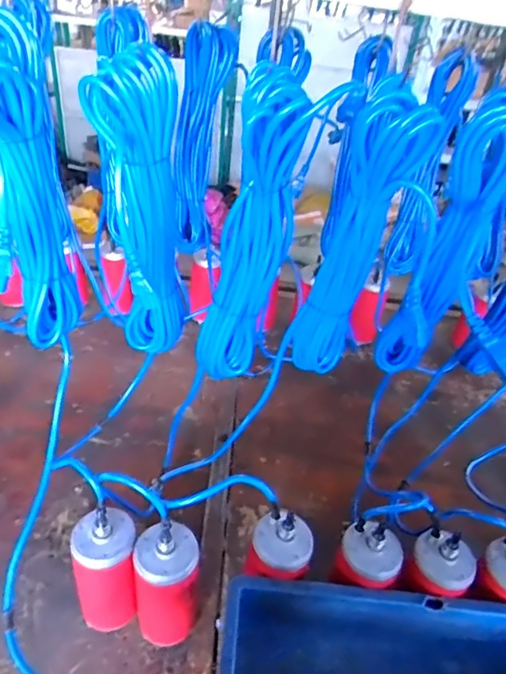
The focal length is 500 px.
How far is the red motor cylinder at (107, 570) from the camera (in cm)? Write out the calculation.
Edge pixels: (102, 507), (102, 632)
Actual span ≈ 16.0 cm
Apparent span = 632 - 507 = 125 px
Depth = focal length × actual span / apparent span = 500 × 16.0 / 125 = 64.0 cm
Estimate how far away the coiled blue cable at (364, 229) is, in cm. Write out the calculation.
Edge pixels: (412, 96), (291, 362)
Actual span ≈ 32.8 cm
Apparent span = √((412 - 291)² + (362 - 96)²) = 292 px
Depth = focal length × actual span / apparent span = 500 × 32.8 / 292 = 56.2 cm
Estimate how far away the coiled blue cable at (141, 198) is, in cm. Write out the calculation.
Edge pixels: (119, 52), (177, 342)
Actual span ≈ 33.4 cm
Apparent span = √((177 - 119)² + (342 - 52)²) = 296 px
Depth = focal length × actual span / apparent span = 500 × 33.4 / 296 = 56.4 cm
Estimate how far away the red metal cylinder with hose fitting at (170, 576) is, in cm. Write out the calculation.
Edge pixels: (166, 521), (166, 647)
Actual span ≈ 15.7 cm
Apparent span = 647 - 521 = 126 px
Depth = focal length × actual span / apparent span = 500 × 15.7 / 126 = 62.3 cm
